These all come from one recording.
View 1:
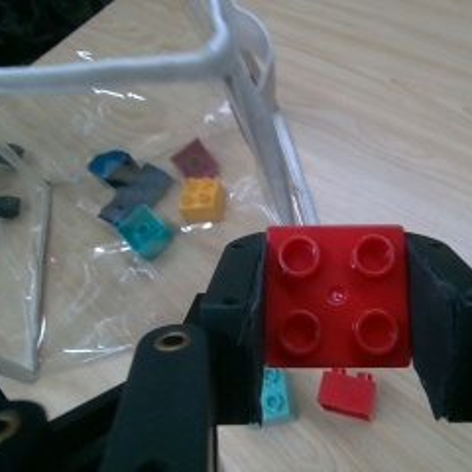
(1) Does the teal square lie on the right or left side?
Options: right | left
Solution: left
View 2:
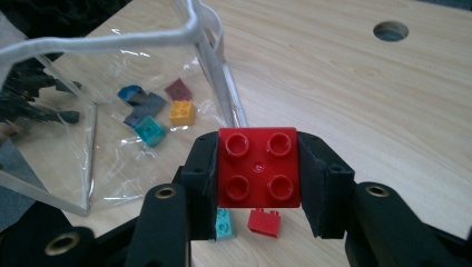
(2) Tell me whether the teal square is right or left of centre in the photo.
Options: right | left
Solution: left
